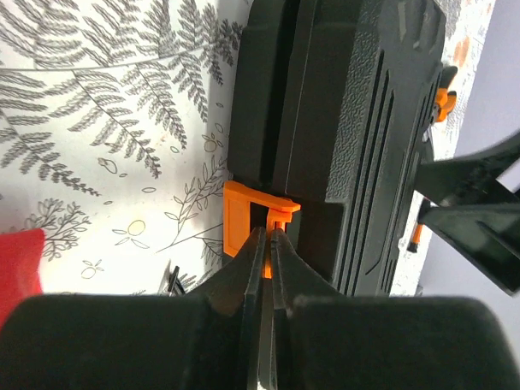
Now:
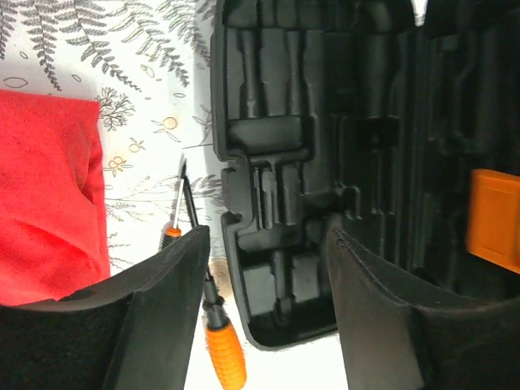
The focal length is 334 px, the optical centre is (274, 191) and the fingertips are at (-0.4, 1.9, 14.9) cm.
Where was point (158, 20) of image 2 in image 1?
[123, 95]
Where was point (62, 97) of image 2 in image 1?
out of view
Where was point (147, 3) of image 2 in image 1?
[109, 73]
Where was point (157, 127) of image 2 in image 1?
[120, 237]
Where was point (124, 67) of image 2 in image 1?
[74, 165]
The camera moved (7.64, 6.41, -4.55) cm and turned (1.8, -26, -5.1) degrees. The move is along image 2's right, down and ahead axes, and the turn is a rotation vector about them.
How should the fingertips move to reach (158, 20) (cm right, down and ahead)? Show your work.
Same point in image 1: (123, 95)
Lens distortion: small
With the camera's turn undone = (123, 95) rotated by (-1.8, 26, 5.1) degrees = (292, 109)
Parallax in x = 292 − 158 = 134 px
Pixels from centre = 292 − 274 = 18 px
Depth = (focal length × move right − pixels from centre × move ahead) / parallax = (334 × 7.64 − 18 × (-4.55)) / 134 = (2551.76 − (-81.9)) / 134 = 2633.66 / 134 = 19.7 cm
Right of the camera ≈ -6.9 cm
Down from the camera ≈ -10.3 cm
Offset = (right, down, depth) − fingertips = (-6.9, -10.3, 19.7) − (-0.4, 1.9, 14.9) = (-6.5, -12.2, 4.8) cm
Would the fingertips close on that exact spot? no
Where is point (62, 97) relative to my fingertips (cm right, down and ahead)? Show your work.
Same point in image 1: out of view, so can't triangulate
Estimated depth ≈ 18.8 cm
Right of the camera ≈ -12.1 cm
Down from the camera ≈ -5.4 cm
Offset = (right, down, depth) − fingertips = (-12.1, -5.4, 18.8) − (-0.4, 1.9, 14.9) = (-11.7, -7.3, 3.9) cm
Would the fingertips close on that exact spot? no
